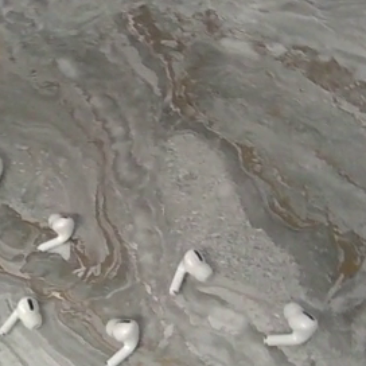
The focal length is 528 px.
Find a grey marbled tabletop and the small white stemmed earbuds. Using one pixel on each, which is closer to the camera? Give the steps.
Grey marbled tabletop: pixel (310, 110), depth ≈ 39.0 cm
Small white stemmed earbuds: pixel (123, 339), depth ≈ 33.0 cm
Compare the depths: 33.0 < 39.0
Answer: small white stemmed earbuds
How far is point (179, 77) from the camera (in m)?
0.443
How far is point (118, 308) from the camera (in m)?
0.352
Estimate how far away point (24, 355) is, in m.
0.353
